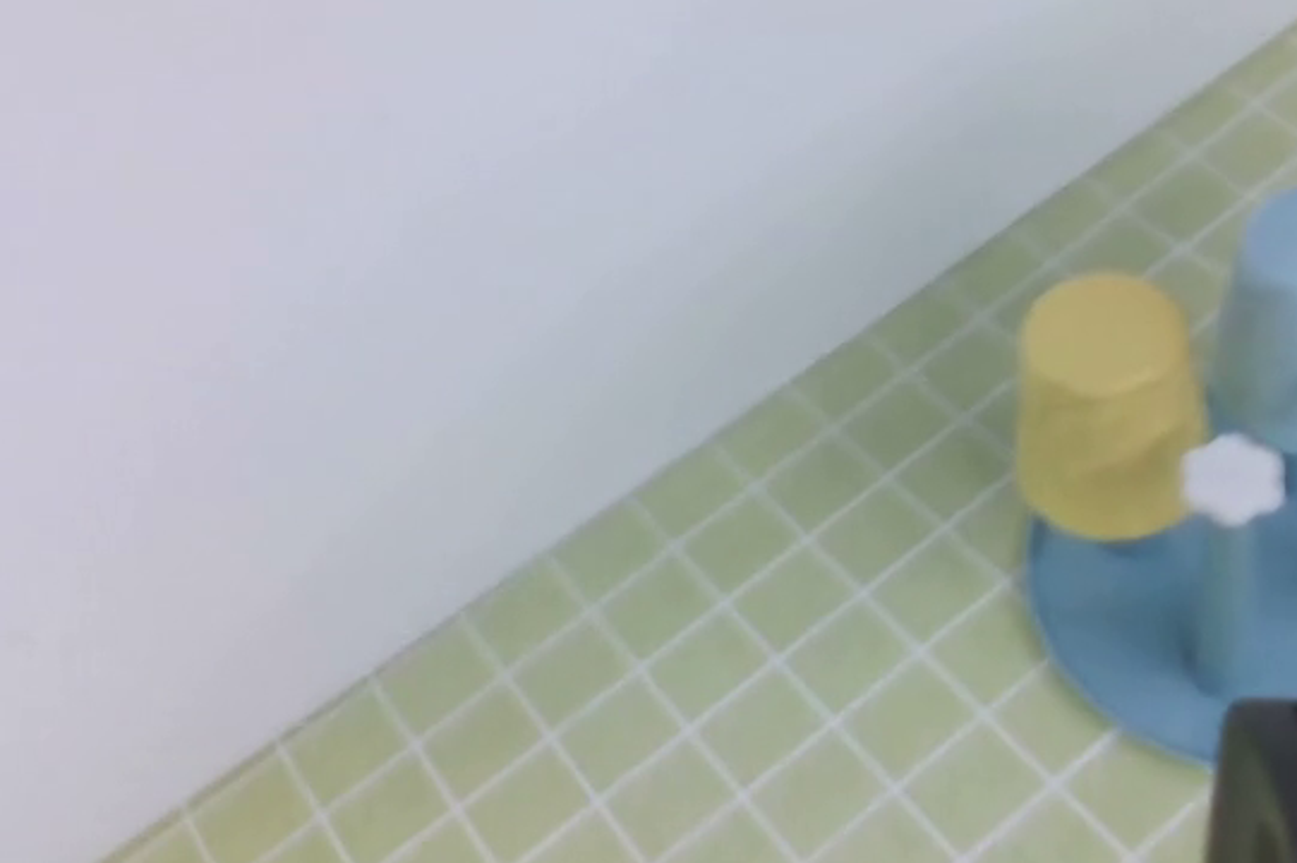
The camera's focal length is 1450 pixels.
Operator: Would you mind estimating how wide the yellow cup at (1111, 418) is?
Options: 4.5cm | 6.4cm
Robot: 6.4cm
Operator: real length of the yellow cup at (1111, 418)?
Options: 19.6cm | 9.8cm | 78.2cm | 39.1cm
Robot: 9.8cm
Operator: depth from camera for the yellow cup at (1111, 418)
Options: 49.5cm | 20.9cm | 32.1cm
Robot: 49.5cm
